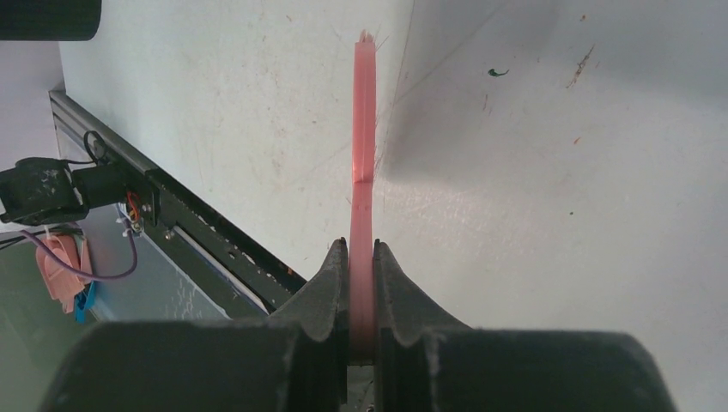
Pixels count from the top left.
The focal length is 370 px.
Q1. Which is closest to the camera between the surface at (200, 81) and the surface at (21, 255)?
A1. the surface at (200, 81)

Q2. How far off is the surface at (75, 69) from whoever took this picture?
A2. 24.3 inches

Q3. Tell me whether the surface at (42, 81) is closer to the camera than the surface at (291, 211). True or false?
A3. false

Q4. Compare the depth of the surface at (362, 359) and the surface at (23, 381); which is closer to the camera?
A4. the surface at (362, 359)

Q5. How distant is the surface at (75, 69) from the surface at (42, 81)?
A5. 6.1 inches

